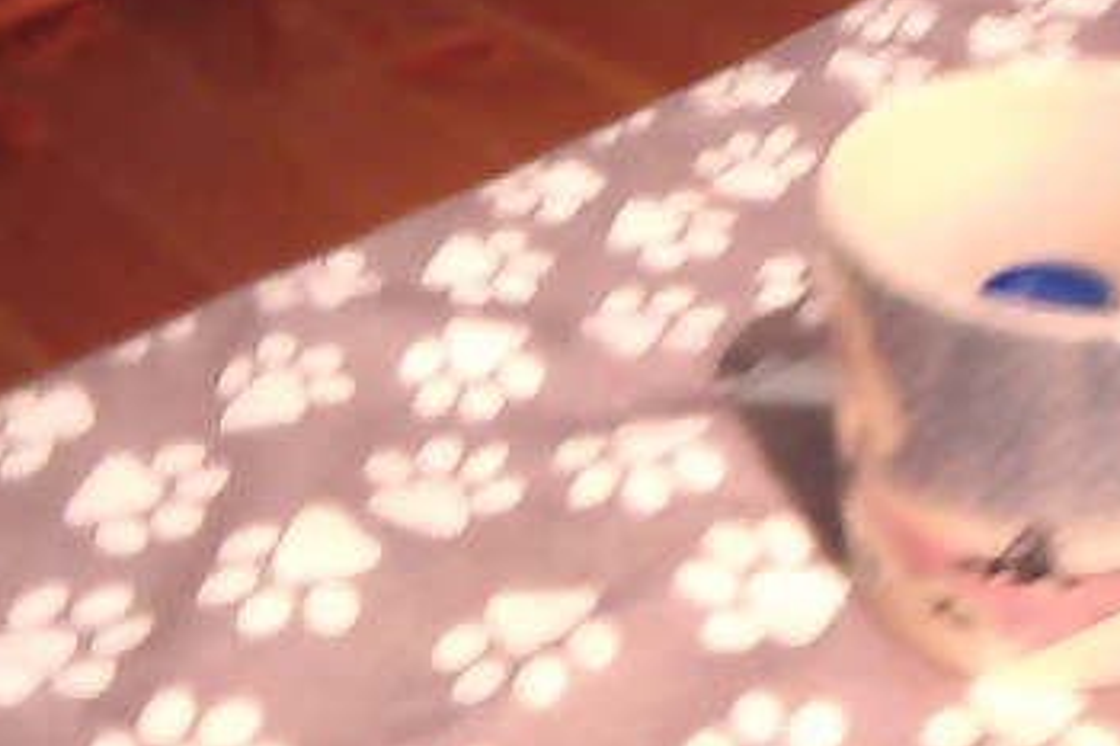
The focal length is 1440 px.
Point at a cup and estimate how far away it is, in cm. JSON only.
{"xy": [1054, 472], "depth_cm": 21.2}
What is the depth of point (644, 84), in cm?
43.3
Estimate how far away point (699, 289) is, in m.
0.345
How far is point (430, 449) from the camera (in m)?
0.303
